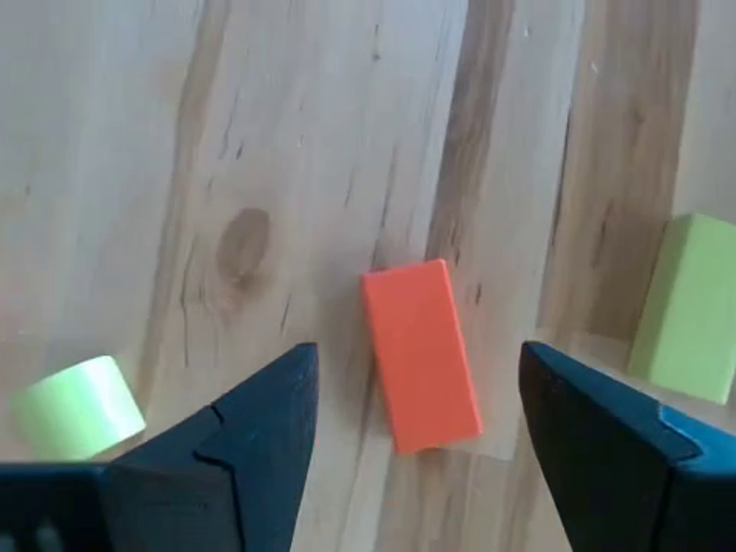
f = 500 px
If y counts upward from the bottom of the image, does min(y of the red block seen at (x=420, y=354), y of the green block seen at (x=713, y=252)) equal the y of the red block seen at (x=420, y=354)? yes
Which half of the picture would contain the green block seen at (x=713, y=252), left or right, after a flip that keeps the top and bottom edges where they are? left
Which way must the camera pan, right or left, for the green block seen at (x=713, y=252) to arrive at the middle of the frame? right
